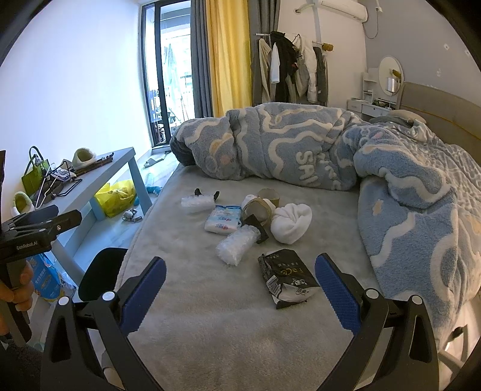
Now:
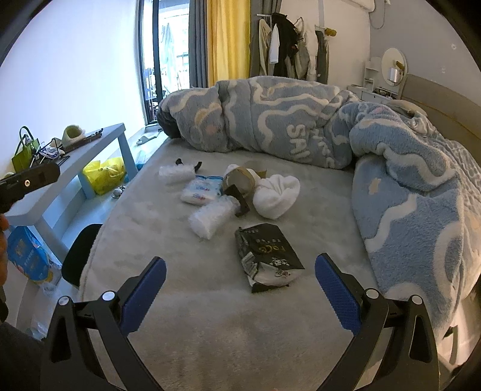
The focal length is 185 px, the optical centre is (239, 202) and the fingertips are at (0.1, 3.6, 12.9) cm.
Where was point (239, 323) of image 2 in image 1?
[268, 335]
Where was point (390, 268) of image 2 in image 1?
[393, 280]
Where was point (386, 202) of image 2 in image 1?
[388, 222]
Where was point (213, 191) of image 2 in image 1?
[234, 221]
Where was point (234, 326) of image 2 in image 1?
[264, 338]
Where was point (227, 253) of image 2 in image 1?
[253, 277]
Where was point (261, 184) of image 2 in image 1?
[277, 213]
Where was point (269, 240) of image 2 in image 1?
[288, 263]
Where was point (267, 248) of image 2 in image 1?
[287, 270]
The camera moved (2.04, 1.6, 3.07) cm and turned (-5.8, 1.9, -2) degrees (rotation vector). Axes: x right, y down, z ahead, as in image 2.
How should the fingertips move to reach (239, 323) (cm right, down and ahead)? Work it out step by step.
In image 1: (268, 335)
Lens distortion: too large to triangulate
Estimated depth ≈ 14.3 cm
Right of the camera ≈ 0.0 cm
Down from the camera ≈ 11.0 cm
From the fingertips = (right, down, depth) - fingertips = (0.0, 11.0, 14.3) - (0.1, 3.6, 12.9) = (-0.1, 7.4, 1.4) cm
Would closing now pinch that exact spot? no
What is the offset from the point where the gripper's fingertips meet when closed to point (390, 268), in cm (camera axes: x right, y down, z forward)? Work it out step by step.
In image 1: (393, 280)
Lens distortion: too large to triangulate
Estimated depth ≈ 14.9 cm
Right of the camera ≈ 17.3 cm
Down from the camera ≈ 7.5 cm
From the fingertips = (right, down, depth) - fingertips = (17.3, 7.5, 14.9) - (0.1, 3.6, 12.9) = (17.2, 3.9, 2.0) cm
Would closing now pinch that exact spot? no
